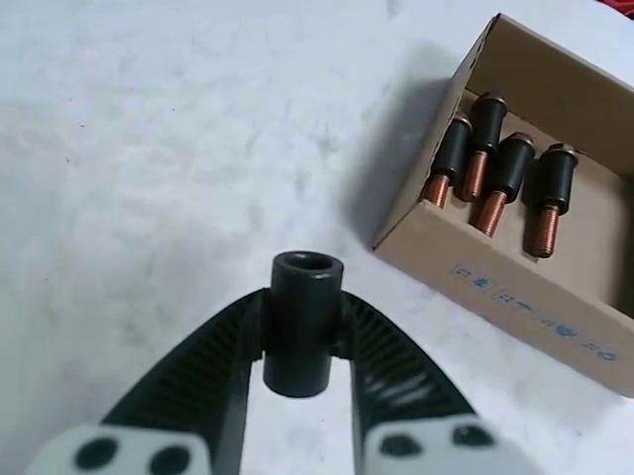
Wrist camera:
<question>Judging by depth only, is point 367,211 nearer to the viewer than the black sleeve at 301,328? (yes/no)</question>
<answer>no</answer>
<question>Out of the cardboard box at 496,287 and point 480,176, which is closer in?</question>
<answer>Of the cardboard box at 496,287 and point 480,176, the shallower in depth is the cardboard box at 496,287.</answer>
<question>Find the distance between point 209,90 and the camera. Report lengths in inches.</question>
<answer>Point 209,90 is at a depth of 10.0 inches.</answer>
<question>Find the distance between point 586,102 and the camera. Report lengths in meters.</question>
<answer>In this image, the depth of point 586,102 is roughly 0.250 meters.</answer>
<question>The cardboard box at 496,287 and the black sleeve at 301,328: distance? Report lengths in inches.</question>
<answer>Measured point to point, the cardboard box at 496,287 and the black sleeve at 301,328 are 4.3 inches apart.</answer>
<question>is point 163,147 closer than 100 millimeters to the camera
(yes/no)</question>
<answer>no</answer>
